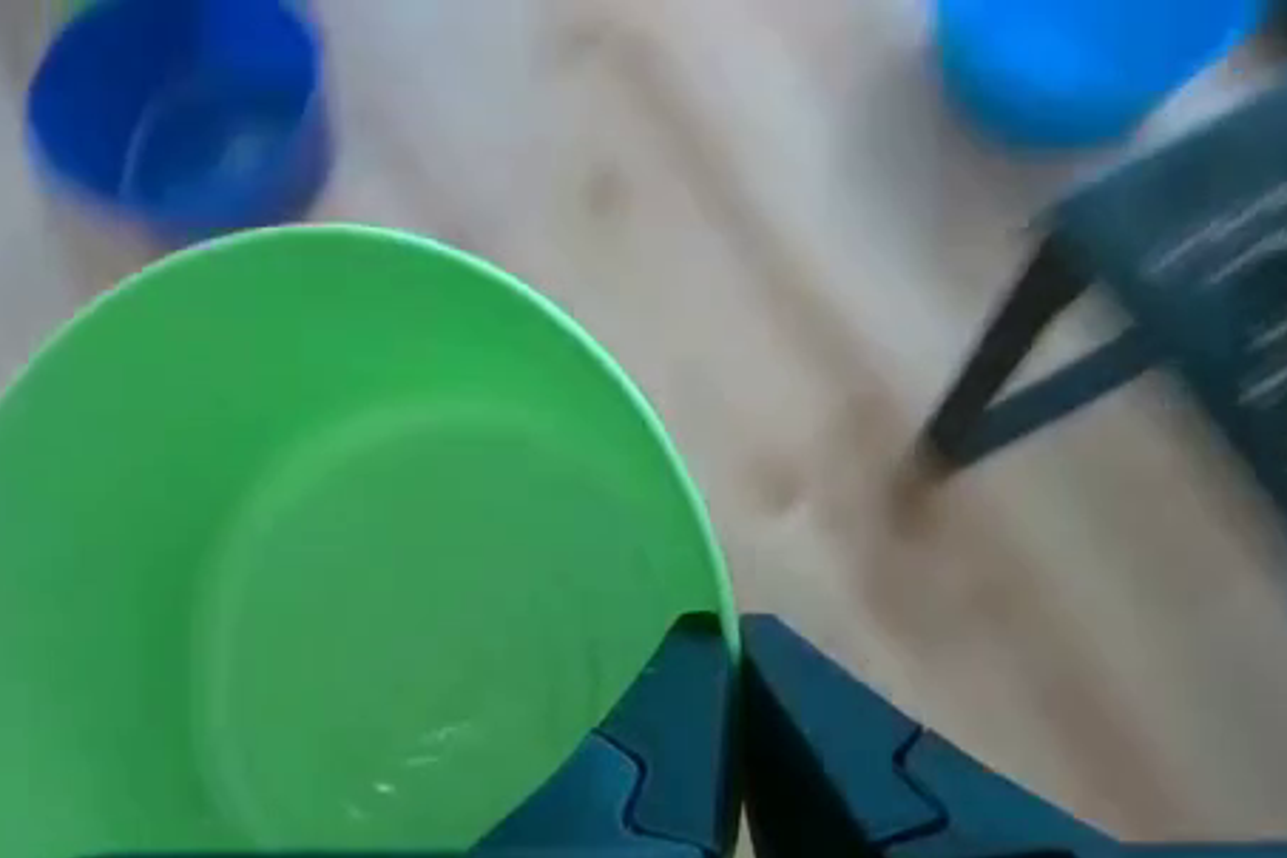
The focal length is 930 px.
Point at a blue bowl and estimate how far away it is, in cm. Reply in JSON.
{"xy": [174, 98], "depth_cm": 40.4}
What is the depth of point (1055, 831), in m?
0.06
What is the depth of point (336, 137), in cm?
39.8
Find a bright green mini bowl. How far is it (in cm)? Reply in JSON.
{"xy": [319, 555], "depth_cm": 15.3}
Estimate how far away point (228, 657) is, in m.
0.15
